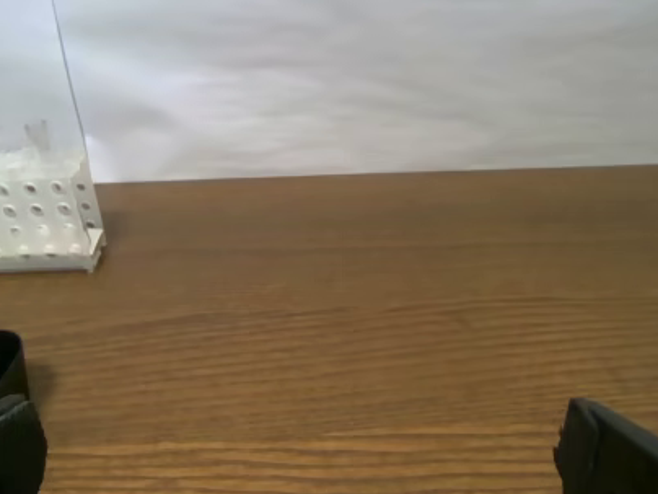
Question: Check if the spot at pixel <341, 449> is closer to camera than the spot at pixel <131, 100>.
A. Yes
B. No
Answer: A. Yes

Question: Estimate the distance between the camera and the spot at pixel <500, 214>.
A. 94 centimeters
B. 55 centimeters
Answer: B. 55 centimeters

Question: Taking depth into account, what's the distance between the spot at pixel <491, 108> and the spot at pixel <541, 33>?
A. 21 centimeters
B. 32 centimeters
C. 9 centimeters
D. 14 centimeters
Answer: C. 9 centimeters

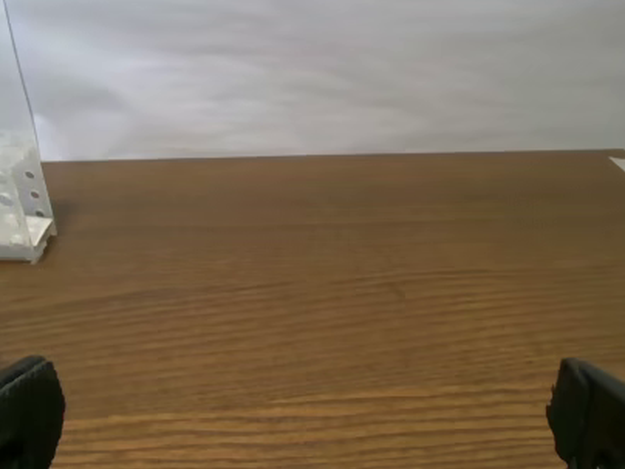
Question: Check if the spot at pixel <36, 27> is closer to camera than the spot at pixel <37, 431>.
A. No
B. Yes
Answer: A. No

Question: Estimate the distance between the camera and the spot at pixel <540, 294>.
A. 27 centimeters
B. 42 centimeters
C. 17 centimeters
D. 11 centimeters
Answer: B. 42 centimeters

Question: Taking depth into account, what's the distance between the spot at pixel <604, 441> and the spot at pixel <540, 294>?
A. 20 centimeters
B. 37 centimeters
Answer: B. 37 centimeters

